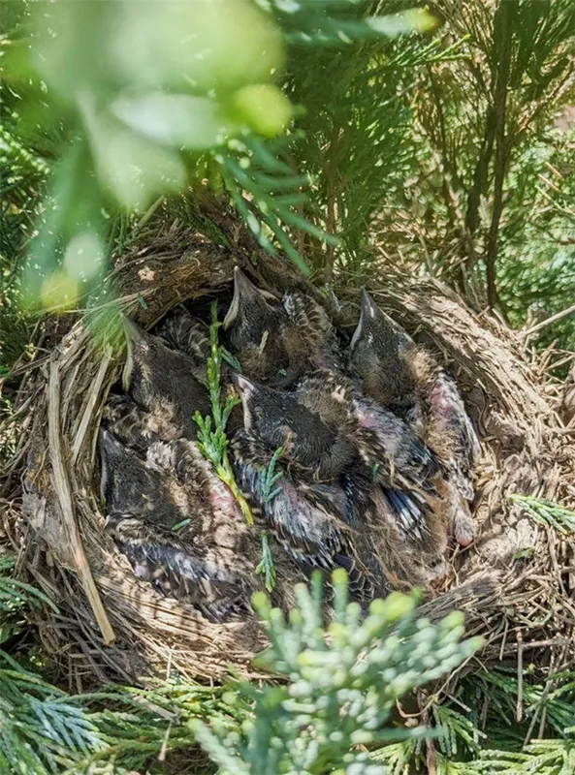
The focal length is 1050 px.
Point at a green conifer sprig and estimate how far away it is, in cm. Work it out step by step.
Location: (219, 421)
Edge pixels: (213, 301), (248, 524)
Span in the image = √((248 − 213)² + (524 − 301)²) = 226 px
Physical span ≈ 6.2 cm
Depth = focal length × physical span ÷ span in the image = 1050 × 6.2 ÷ 226 = 28.8 cm
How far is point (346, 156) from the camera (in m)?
0.255
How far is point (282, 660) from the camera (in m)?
0.188
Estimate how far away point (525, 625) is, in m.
0.258
